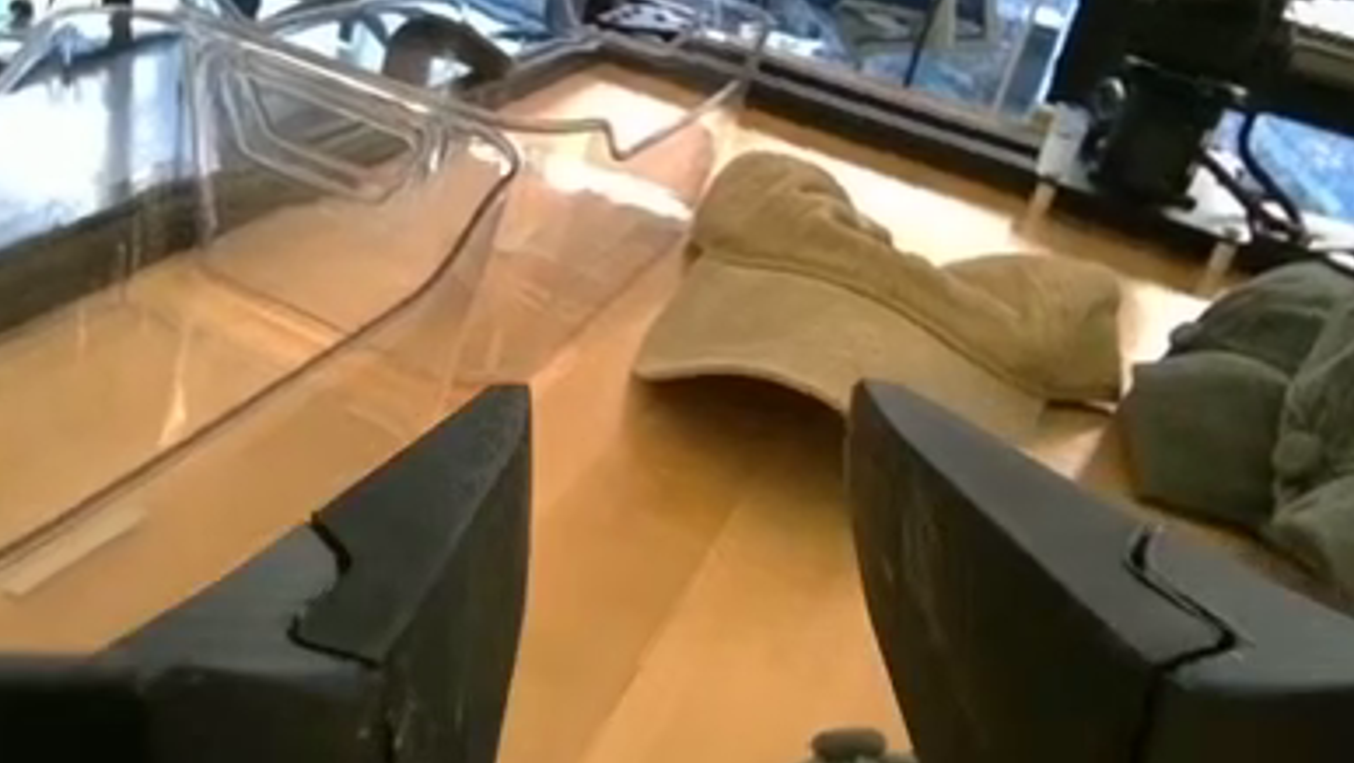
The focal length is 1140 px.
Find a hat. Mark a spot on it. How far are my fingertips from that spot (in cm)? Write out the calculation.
Where the fingertips would meet: pixel (699, 441), depth ≈ 11.0 cm
Hat: pixel (813, 313), depth ≈ 42.1 cm
Ahead = object depth - fingertip depth = 42.1 - 11.0 = 31.1 cm
Right of the fingertips ≈ 7.1 cm
Down from the fingertips ≈ 0.7 cm
Total distance = √(ahead² + right² + down²) = √(31.1² + 7.1² + 0.7²) = 31.9 cm
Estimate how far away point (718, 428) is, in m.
0.416
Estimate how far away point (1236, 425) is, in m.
0.422
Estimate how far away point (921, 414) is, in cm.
9.6
